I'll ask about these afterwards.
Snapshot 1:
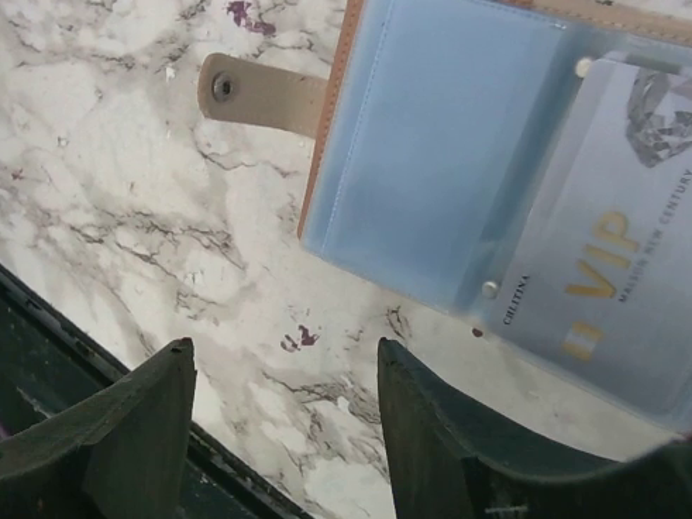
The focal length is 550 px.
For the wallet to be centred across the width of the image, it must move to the left.
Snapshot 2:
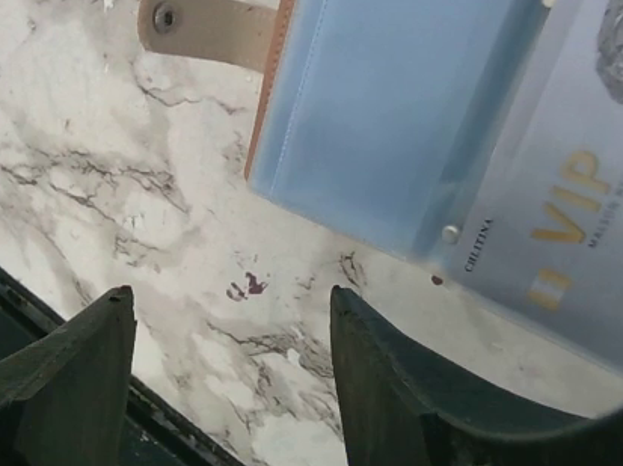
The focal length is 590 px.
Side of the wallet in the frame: right.
